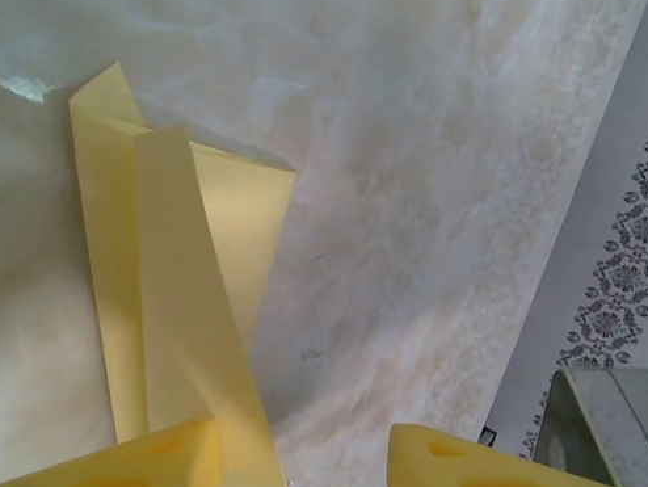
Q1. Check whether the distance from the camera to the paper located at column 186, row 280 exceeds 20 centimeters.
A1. Nope.

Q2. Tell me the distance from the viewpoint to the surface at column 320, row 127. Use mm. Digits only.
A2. 159

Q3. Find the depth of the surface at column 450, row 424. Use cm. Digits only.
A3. 45.9

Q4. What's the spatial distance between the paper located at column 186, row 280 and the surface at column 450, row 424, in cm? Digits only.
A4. 42.0

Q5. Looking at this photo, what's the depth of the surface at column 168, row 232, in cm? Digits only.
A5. 9.3

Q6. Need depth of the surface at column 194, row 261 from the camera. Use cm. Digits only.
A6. 9.2

